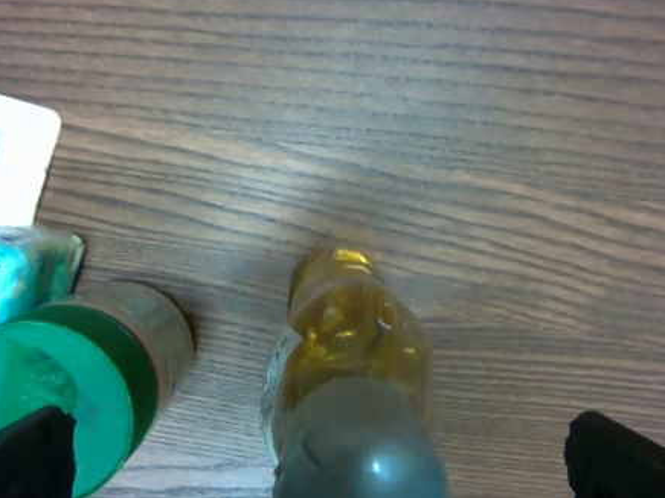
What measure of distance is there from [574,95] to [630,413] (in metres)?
0.17

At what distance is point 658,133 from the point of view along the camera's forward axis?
24.2cm

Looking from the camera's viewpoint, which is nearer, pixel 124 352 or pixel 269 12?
pixel 124 352

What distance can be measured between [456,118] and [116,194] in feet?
0.55

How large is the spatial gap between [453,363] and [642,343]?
0.10 m

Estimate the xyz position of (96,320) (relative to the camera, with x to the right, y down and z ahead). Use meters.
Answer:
(-0.083, 0.025, 0.174)

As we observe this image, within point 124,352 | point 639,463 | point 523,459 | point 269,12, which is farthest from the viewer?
point 523,459

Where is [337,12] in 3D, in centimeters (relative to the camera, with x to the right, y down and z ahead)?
(0.3, -11.1, 23.3)

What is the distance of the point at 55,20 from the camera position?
9.04 inches

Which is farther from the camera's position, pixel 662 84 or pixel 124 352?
pixel 662 84

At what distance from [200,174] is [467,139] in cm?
13.0

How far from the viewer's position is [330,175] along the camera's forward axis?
9.43 inches

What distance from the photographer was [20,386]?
16.1cm

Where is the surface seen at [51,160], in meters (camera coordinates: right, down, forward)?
(-0.134, -0.042, 0.235)

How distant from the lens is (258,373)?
0.811 feet

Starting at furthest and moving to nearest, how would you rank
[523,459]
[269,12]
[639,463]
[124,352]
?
[523,459] → [269,12] → [124,352] → [639,463]

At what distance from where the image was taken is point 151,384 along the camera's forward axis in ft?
0.59

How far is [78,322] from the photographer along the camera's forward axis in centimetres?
16.7

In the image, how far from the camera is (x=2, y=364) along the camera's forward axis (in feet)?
0.53

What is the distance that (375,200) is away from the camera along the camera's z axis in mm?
241

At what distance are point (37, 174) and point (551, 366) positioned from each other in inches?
10.61

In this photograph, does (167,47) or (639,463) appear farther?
(167,47)

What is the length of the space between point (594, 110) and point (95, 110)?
0.787 feet
